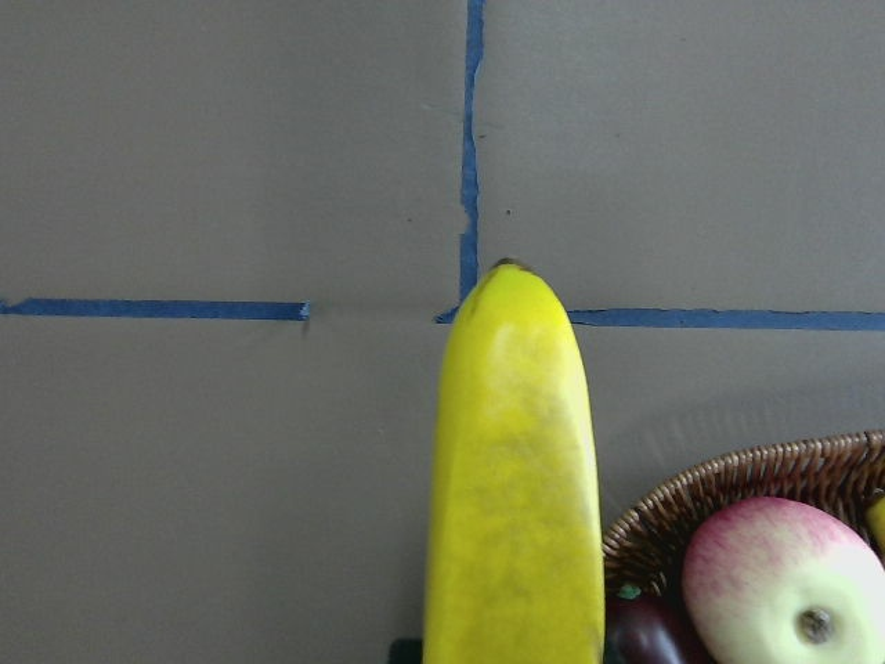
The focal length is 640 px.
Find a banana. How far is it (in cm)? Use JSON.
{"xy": [515, 595], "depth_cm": 12.7}
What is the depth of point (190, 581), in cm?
35.2
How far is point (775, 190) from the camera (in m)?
0.344
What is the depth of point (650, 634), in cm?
26.5
